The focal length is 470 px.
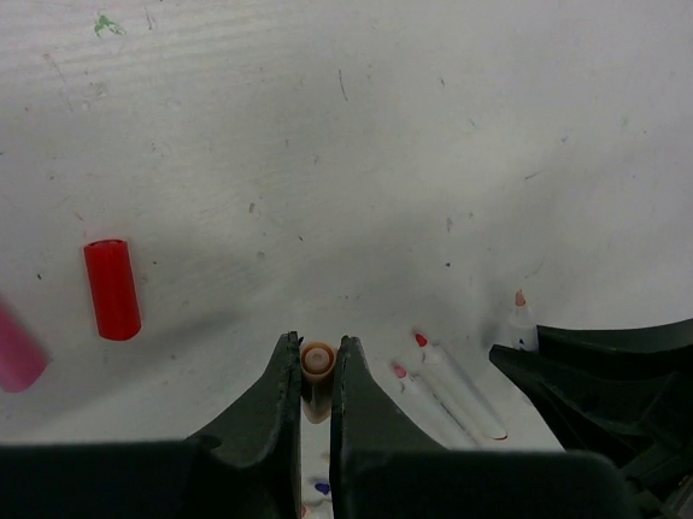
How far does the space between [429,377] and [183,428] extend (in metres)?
0.126

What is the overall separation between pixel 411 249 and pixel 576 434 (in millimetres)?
107

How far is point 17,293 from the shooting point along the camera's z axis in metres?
0.139

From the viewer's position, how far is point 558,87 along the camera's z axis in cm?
24.8

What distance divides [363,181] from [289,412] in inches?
4.74

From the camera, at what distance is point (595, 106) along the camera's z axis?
0.885 feet

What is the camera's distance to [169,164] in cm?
15.3

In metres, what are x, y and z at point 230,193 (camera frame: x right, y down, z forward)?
(-0.041, -0.023, 0.167)

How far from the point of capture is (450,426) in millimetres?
265

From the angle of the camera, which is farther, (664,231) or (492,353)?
(664,231)

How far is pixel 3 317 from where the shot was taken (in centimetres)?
13.7

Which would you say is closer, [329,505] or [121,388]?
[121,388]

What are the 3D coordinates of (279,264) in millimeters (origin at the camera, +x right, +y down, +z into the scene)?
(-26, 2, 184)

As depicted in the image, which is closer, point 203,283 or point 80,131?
point 80,131

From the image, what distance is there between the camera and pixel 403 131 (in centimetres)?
20.0

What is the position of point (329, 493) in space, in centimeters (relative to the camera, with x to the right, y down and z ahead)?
(-0.8, 11.2, 22.3)

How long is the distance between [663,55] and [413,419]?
0.278m

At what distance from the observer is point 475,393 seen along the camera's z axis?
10.65 inches

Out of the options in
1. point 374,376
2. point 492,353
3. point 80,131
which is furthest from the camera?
point 492,353

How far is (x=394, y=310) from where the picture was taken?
222 millimetres

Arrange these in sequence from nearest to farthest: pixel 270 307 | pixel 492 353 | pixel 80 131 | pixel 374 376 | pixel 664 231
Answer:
pixel 80 131 → pixel 270 307 → pixel 374 376 → pixel 492 353 → pixel 664 231

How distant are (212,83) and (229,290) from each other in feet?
0.237

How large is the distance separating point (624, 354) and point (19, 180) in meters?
0.218
